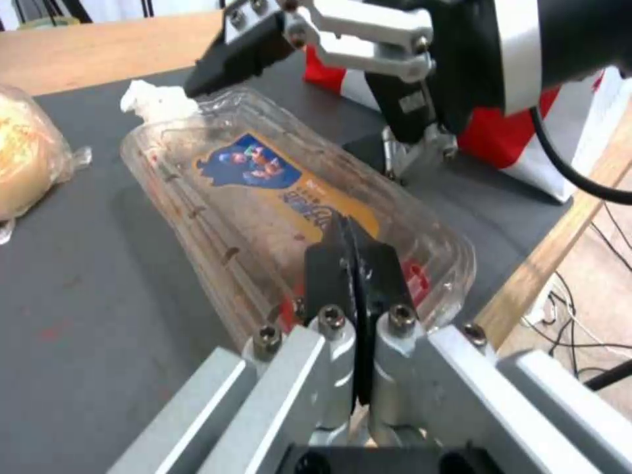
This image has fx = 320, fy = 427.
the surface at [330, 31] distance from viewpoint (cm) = 10
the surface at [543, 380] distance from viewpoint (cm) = 8
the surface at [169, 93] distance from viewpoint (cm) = 24
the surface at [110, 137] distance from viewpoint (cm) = 27
